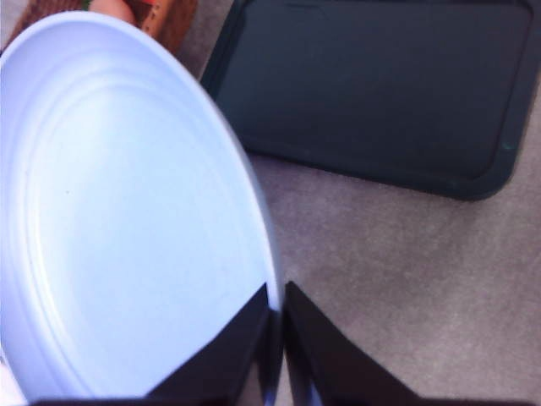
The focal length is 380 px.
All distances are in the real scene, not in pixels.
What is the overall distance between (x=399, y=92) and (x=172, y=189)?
0.208 metres

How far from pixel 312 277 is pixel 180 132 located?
0.557 feet

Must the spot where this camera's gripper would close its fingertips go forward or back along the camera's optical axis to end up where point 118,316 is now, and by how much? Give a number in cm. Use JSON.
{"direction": "forward", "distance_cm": 5.1}

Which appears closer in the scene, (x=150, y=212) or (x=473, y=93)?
(x=150, y=212)

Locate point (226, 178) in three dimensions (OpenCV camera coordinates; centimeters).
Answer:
(-1.8, -0.8, 13.3)

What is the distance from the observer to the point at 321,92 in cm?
31.5

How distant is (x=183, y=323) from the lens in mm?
152

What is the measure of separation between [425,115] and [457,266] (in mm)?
109

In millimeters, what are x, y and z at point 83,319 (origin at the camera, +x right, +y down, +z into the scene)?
(-94, 57, 186)

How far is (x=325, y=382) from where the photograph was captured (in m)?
0.068

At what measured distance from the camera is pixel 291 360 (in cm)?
10.1

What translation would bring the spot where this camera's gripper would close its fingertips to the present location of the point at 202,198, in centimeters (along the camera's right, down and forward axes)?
(-2.9, -3.1, 1.9)

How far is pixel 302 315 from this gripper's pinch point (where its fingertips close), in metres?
0.028

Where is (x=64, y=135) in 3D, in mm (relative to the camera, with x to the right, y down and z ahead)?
(-99, -31, 179)

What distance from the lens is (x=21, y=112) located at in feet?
0.590

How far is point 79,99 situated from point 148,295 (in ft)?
0.295

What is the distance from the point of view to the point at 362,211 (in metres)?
0.277

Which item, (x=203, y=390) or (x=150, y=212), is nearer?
(x=203, y=390)

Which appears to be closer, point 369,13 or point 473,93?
point 473,93

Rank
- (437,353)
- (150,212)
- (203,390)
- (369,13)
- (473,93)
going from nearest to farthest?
(203,390) → (150,212) → (437,353) → (473,93) → (369,13)

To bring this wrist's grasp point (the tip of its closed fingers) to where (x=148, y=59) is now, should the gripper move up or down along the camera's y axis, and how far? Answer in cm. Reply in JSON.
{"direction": "up", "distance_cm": 8.0}

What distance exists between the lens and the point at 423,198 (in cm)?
26.4

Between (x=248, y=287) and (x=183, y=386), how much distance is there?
0.064 metres

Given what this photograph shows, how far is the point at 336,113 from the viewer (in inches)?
11.98

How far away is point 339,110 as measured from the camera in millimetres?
304

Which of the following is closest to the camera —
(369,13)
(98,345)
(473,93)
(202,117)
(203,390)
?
(203,390)

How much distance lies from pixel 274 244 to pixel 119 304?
106 mm
